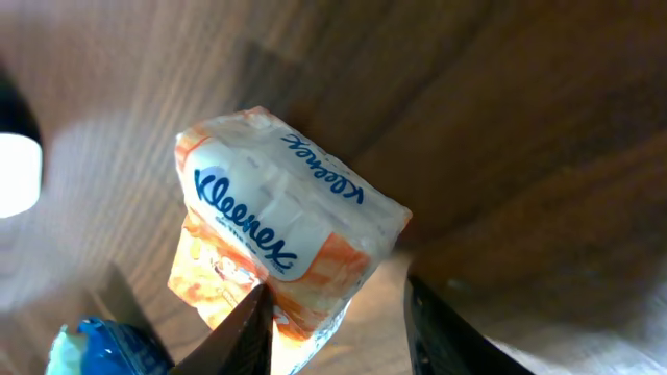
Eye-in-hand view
Question: What distance separates the spot at <223, 27> from the camera? Report lengths in cm.
Answer: 10.1 cm

Question: For this image, is the spot at <89, 345> less than 10 cm away from the camera? Return a boolean.
Answer: False

Question: Quick sanity check: the spot at <237, 121> more than 6.7 cm out from the camera? Return a boolean.
Answer: True

Question: What is the distance between the camera and the spot at <420, 335>? Report lengths in cm.
Answer: 8.4 cm

Question: Calculate the distance from the spot at <348, 256> to the spot at <237, 121>. Report lengths in cm.
Answer: 4.7 cm

Question: I'm checking: the spot at <348, 256> further than 20 cm from the camera? Return a boolean.
Answer: False

Question: Give me the range from the camera to the spot at <213, 186>. Report lengths in cm.
Answer: 8.1 cm

